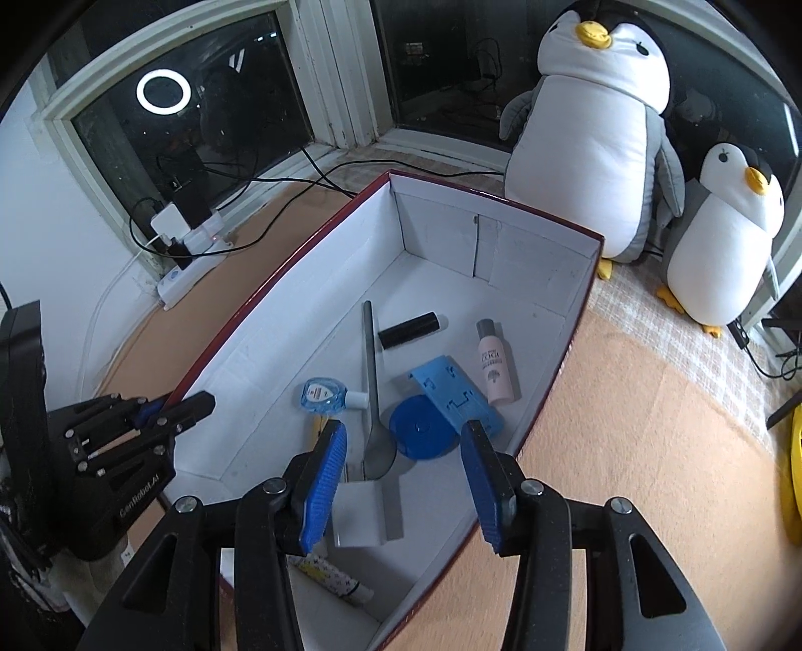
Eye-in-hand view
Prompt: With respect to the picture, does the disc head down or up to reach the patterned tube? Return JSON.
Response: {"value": "down"}

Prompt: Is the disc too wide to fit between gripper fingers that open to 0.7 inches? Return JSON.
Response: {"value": true}

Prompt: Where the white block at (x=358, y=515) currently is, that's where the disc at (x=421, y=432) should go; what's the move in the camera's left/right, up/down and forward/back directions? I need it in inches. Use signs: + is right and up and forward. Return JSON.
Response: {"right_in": -1.7, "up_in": -2.0, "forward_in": -1.3}

